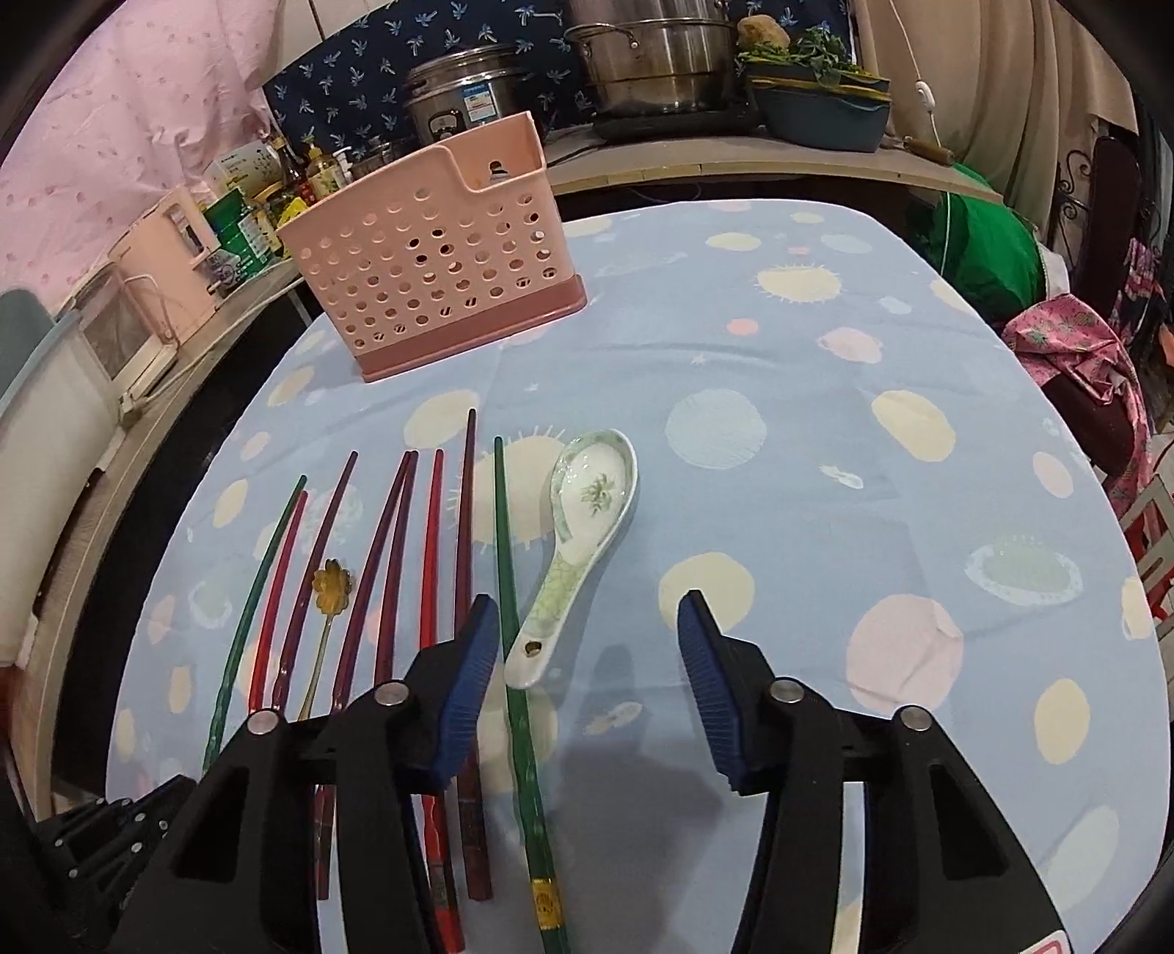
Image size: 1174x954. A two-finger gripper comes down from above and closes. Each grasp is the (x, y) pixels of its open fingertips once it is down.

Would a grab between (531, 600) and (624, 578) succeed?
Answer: Yes

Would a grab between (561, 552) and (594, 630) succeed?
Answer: No

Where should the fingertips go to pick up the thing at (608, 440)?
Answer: [[534, 568], [631, 564]]

